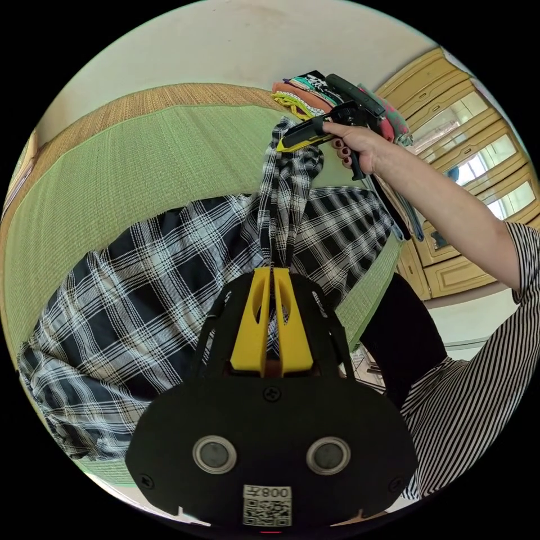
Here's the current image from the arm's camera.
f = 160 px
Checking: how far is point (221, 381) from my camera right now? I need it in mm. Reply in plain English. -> From the viewpoint of this photo, point (221, 381) is 50mm away.
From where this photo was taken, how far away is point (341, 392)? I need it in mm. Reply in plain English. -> From where the picture was taken, point (341, 392) is about 45mm away.
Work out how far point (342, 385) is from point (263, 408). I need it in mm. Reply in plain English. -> The Euclidean distance from point (342, 385) to point (263, 408) measures 30mm.
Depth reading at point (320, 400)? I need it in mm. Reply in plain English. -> Point (320, 400) lies at roughly 44mm from the camera.
